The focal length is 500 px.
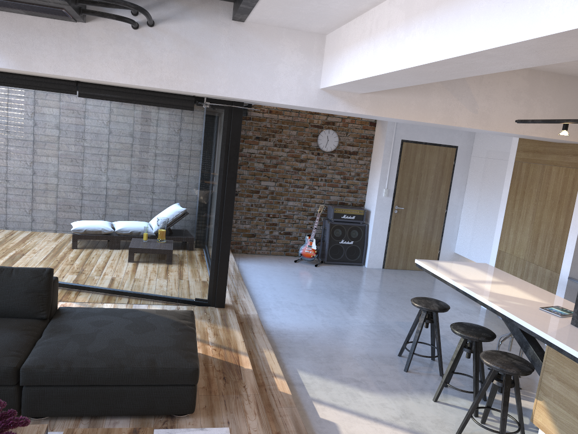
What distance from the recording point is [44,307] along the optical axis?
137 inches

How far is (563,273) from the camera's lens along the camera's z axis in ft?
18.0

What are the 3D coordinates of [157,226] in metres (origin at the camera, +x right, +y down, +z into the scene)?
(-1.32, 0.02, 5.03)

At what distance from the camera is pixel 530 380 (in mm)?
4691

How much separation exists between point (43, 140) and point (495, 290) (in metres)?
4.47

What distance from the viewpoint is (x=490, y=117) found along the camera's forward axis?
477 cm

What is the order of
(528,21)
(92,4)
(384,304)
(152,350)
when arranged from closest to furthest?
1. (528,21)
2. (152,350)
3. (92,4)
4. (384,304)

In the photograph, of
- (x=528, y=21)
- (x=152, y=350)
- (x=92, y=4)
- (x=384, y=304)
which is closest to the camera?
(x=528, y=21)

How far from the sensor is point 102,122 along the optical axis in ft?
16.1

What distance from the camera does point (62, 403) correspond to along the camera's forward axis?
2.92 metres

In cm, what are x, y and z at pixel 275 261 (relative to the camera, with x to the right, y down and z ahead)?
(-22, 59, 796)

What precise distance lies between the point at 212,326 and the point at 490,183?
17.0 ft

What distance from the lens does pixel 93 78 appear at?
156 inches

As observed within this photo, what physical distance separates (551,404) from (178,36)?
3.80 m

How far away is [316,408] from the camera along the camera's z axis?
3.78 meters

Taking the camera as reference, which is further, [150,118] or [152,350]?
[150,118]

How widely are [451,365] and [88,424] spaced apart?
273 cm

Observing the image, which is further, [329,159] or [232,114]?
[329,159]

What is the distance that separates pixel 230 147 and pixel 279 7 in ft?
5.18

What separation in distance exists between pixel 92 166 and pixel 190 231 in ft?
3.83

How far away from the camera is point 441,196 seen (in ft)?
27.2

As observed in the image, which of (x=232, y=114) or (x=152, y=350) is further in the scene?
(x=232, y=114)

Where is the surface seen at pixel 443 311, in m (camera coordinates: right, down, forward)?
(1.38, 0.78, 4.49)
